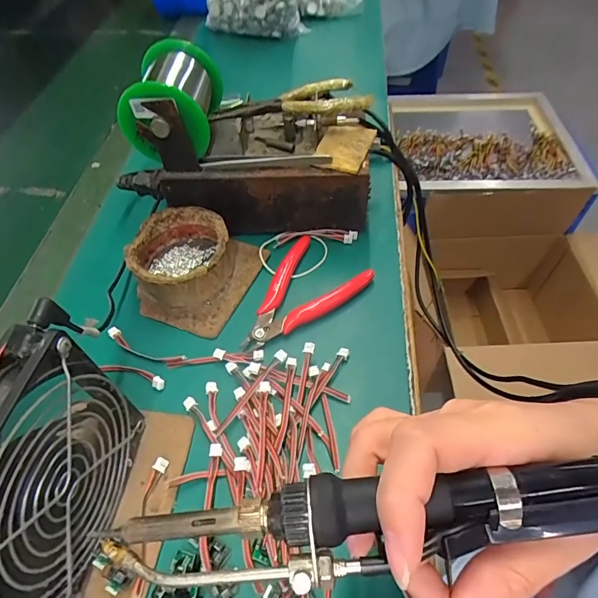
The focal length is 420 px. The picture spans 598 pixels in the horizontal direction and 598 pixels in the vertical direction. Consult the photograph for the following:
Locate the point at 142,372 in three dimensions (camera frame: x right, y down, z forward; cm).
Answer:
(-12.0, 5.6, 32.3)

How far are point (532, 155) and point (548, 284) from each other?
35.1 cm

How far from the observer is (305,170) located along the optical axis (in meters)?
0.35

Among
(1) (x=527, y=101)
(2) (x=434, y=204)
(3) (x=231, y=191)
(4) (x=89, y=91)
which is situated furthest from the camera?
(1) (x=527, y=101)

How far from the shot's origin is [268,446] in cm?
27.0

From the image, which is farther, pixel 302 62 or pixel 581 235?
pixel 581 235

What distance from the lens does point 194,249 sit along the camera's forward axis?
1.271 feet

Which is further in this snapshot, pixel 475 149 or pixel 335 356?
pixel 475 149

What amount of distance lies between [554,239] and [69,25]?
4.219 ft

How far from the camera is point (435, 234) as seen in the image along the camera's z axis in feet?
3.51

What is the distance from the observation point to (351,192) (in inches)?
14.10

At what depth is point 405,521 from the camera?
12.4 centimetres

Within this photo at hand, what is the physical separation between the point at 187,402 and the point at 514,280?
45.82 inches

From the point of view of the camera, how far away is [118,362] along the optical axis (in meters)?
0.33

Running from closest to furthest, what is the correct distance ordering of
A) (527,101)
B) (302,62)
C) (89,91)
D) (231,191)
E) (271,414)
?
(271,414)
(231,191)
(89,91)
(302,62)
(527,101)

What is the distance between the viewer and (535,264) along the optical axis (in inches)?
46.58

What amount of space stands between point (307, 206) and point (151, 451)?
0.23 meters

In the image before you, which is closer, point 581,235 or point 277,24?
point 277,24

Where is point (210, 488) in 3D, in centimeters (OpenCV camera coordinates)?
(-5.6, 12.0, 26.8)

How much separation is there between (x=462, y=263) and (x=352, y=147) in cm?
90.4

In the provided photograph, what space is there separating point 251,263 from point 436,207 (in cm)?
74.0

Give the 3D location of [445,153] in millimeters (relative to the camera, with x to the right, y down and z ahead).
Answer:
(355, -351, 1022)

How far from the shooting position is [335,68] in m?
0.86
